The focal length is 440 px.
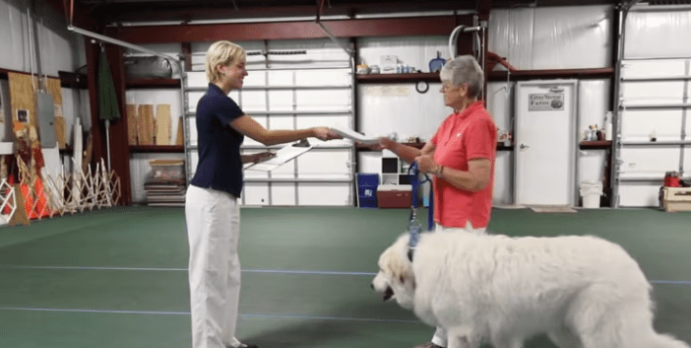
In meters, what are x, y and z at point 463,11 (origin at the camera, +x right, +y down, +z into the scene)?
(2.80, -3.86, 10.42)

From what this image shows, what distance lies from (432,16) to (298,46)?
332 centimetres

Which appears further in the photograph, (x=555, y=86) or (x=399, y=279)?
(x=555, y=86)

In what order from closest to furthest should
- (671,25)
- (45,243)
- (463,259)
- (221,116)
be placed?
1. (463,259)
2. (221,116)
3. (45,243)
4. (671,25)

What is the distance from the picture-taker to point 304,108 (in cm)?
1086

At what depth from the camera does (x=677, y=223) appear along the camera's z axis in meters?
8.09

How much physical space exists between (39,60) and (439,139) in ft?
35.4

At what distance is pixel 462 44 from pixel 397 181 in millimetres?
3575

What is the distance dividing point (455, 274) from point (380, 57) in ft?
30.4

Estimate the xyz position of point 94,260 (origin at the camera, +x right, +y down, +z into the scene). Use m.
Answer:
(-3.37, 1.16, 5.89)

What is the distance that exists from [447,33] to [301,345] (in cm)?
859

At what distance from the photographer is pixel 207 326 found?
279 cm

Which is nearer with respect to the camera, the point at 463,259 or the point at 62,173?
the point at 463,259

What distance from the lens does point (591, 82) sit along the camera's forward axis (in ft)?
33.2

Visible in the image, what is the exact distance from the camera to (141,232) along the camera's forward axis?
307 inches

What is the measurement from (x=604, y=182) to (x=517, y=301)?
32.1ft

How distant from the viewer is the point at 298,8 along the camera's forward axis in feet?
35.3

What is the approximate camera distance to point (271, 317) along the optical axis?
155 inches

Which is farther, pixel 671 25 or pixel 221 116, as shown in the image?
pixel 671 25

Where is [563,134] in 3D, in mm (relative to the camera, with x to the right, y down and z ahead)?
(5074, -916, 10203)

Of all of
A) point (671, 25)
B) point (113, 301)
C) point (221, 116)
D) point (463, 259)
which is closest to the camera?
point (463, 259)

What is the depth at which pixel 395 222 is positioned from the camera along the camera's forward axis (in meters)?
8.45

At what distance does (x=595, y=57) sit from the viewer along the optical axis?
1011cm
